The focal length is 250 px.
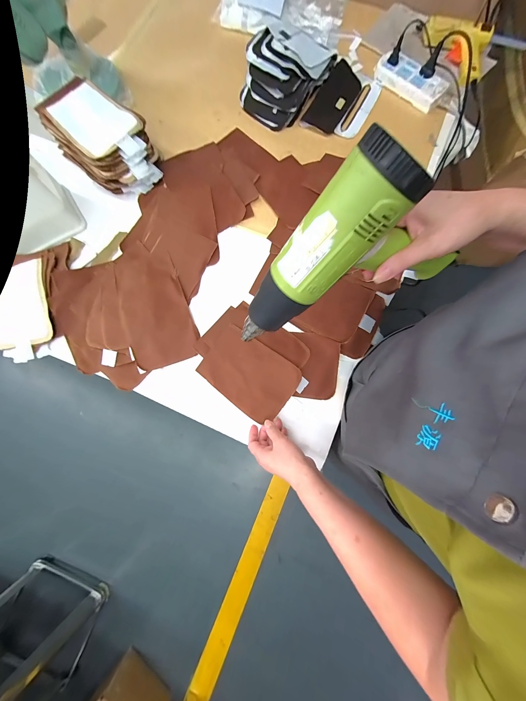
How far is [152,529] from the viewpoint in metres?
1.570

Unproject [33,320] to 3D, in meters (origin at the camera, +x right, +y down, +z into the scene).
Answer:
(-0.485, -0.063, 0.522)

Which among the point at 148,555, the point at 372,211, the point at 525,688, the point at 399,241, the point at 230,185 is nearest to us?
the point at 525,688

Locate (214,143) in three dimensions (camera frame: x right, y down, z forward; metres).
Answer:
(-0.123, -0.522, 0.625)

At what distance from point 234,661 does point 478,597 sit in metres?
1.553

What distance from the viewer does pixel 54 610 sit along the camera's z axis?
4.141 ft

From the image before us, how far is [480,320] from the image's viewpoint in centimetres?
20.6

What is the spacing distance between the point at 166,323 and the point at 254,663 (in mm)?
1578

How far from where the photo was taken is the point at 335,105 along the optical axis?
0.624 meters

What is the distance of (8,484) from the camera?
143.4 cm

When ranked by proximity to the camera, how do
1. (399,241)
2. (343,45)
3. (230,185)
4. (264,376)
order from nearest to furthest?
(399,241) → (264,376) → (230,185) → (343,45)

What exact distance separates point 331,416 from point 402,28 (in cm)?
106.6

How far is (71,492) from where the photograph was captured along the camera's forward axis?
156.8cm

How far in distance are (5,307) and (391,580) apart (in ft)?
2.664

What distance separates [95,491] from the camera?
1.596 meters

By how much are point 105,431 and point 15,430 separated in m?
0.480

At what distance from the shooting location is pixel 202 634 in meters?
1.293

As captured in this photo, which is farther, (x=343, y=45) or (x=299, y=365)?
(x=343, y=45)

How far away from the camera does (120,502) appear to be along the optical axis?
1.620m

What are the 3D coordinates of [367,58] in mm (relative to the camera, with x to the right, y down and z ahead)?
(281, -789, 669)

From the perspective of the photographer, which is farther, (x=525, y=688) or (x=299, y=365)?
(x=299, y=365)

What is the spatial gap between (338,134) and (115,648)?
209.7 cm

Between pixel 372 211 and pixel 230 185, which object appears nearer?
pixel 372 211
